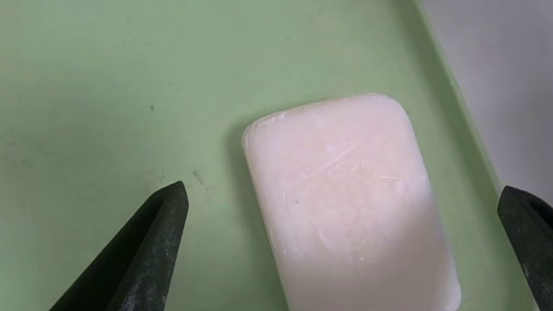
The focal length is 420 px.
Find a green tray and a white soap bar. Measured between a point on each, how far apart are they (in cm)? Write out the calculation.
Green tray: pixel (25, 135), depth ≈ 15.9 cm
White soap bar: pixel (351, 222), depth ≈ 14.2 cm
Difference in the image plane ≈ 12.7 cm
Depth difference = 15.9 - 14.2 = 1.7 cm
Total distance = sqrt(difference in the image plane^2 + depth difference^2) = sqrt(12.7^2 + 1.7^2) = 12.8 cm
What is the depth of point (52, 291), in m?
0.154
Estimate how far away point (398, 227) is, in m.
0.144
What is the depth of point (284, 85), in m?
0.173
